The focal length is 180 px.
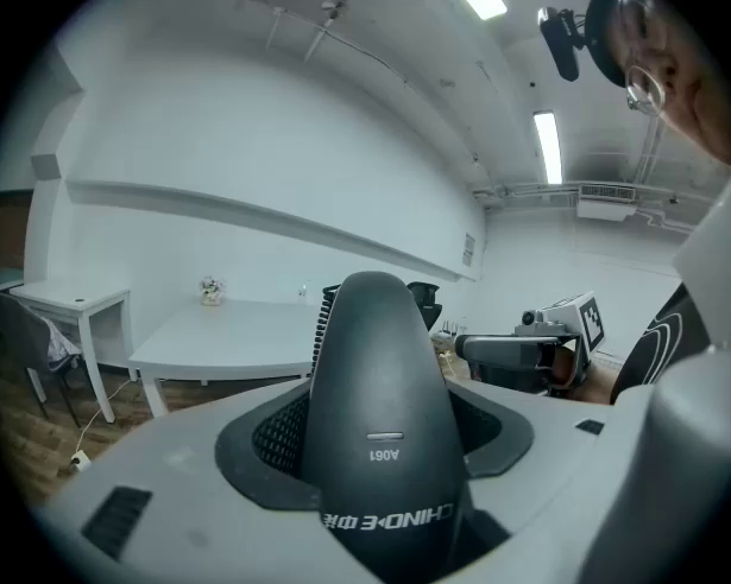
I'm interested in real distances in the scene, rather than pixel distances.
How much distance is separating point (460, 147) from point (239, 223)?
2.768 metres

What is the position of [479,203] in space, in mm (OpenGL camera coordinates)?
(2276, 1785, -2996)

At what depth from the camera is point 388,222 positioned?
1790 millimetres

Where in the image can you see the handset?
[377,427]

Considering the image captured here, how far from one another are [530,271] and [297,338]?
3.743m

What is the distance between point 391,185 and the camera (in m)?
1.739

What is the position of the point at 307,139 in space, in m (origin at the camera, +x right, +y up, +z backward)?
(-0.491, 1.256, -1.179)

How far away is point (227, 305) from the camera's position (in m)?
1.058

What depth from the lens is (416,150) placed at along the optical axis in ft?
6.107

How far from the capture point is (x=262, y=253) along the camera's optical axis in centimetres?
131.3

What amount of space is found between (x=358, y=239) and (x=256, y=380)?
1.533m

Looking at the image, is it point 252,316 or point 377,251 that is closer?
point 252,316

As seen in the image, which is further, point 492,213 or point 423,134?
point 492,213

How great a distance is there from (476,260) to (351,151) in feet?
9.616

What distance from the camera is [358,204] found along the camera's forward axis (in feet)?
5.127

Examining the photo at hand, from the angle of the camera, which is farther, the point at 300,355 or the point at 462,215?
the point at 462,215

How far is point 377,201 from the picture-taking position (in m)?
1.676

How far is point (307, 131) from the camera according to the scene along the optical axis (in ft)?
3.800
